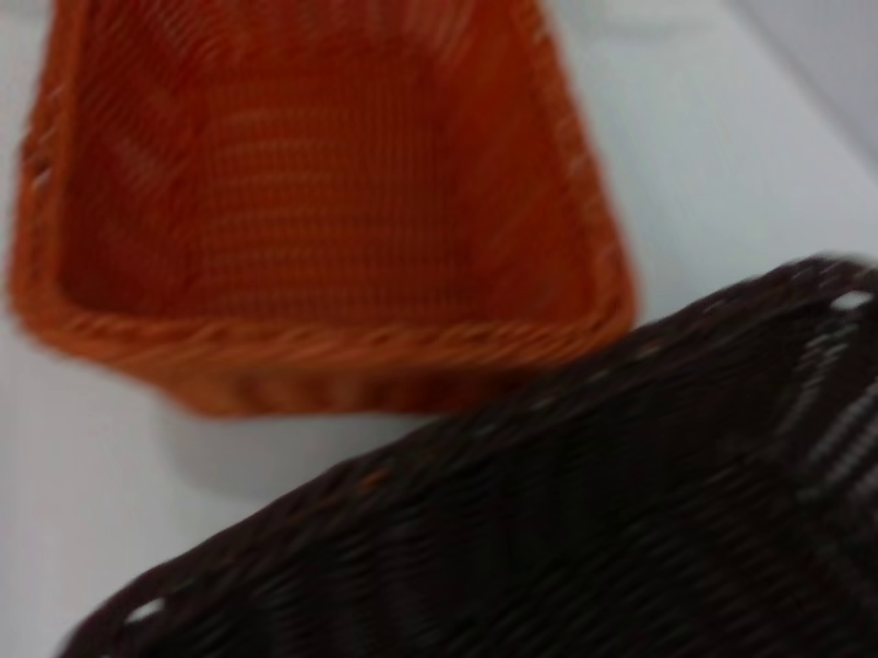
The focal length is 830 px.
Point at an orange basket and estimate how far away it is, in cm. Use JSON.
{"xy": [317, 206], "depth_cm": 39.5}
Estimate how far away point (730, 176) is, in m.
0.454
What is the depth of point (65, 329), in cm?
24.0
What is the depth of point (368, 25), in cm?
45.3
